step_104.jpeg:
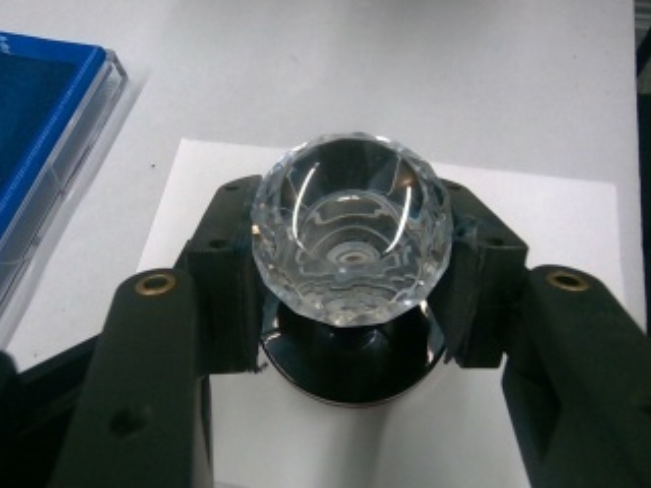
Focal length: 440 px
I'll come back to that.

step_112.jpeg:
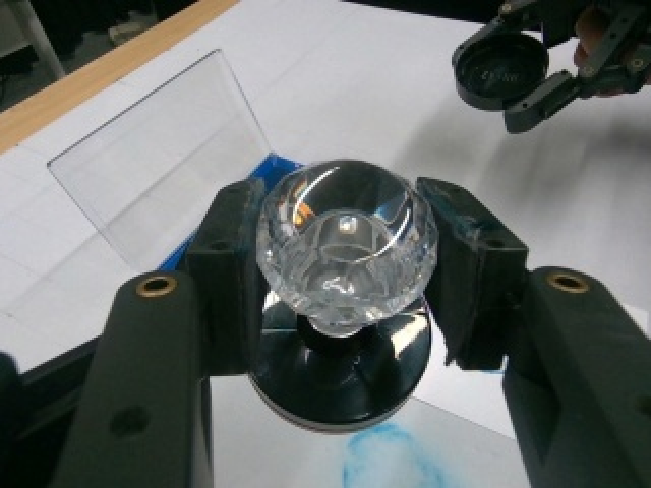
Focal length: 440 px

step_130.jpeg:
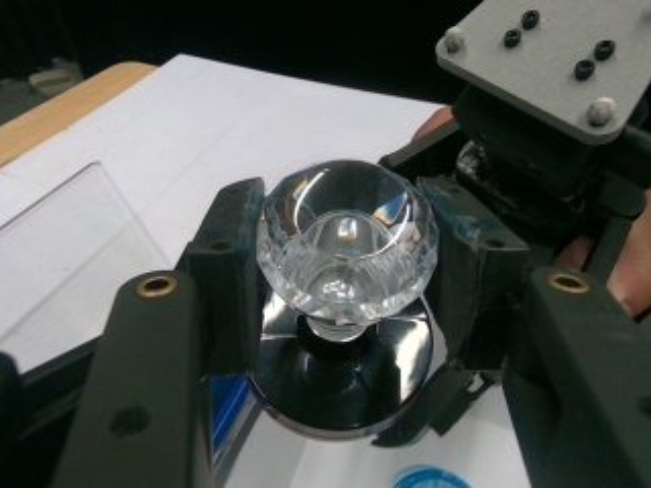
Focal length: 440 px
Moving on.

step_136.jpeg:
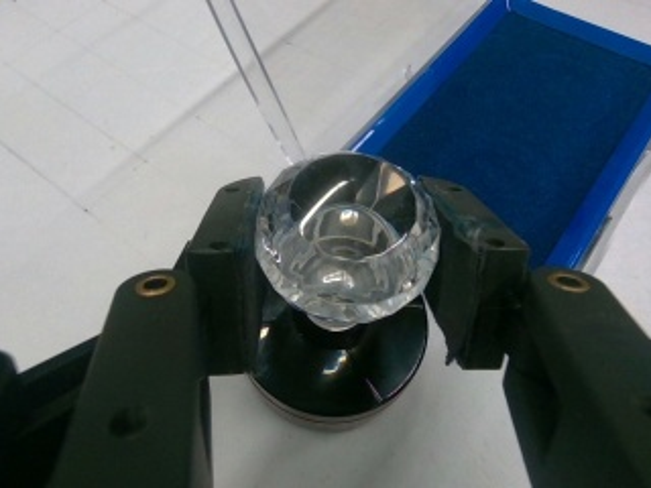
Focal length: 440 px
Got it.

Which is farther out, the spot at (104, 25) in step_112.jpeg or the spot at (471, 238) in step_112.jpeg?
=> spot at (104, 25) in step_112.jpeg
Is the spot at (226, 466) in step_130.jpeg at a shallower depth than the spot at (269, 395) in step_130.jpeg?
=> no
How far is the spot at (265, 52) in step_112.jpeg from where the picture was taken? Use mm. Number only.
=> 482
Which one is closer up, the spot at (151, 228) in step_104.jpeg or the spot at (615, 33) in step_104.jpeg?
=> spot at (151, 228) in step_104.jpeg
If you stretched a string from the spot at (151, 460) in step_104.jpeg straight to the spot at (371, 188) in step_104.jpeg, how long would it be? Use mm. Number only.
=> 75
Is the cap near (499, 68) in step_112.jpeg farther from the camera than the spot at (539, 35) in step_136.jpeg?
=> yes
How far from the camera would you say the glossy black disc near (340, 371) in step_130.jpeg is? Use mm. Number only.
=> 108
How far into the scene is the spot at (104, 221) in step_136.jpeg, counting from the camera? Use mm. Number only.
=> 164
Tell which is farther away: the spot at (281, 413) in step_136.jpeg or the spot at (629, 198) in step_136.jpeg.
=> spot at (629, 198) in step_136.jpeg
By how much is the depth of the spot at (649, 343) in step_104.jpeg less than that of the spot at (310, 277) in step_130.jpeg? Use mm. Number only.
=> 26
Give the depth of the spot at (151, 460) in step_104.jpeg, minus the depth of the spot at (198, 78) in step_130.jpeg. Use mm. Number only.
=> -470
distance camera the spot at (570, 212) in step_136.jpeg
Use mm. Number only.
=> 144
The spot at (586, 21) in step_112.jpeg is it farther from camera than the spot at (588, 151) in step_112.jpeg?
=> no
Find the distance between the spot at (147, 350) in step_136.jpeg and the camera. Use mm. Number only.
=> 62
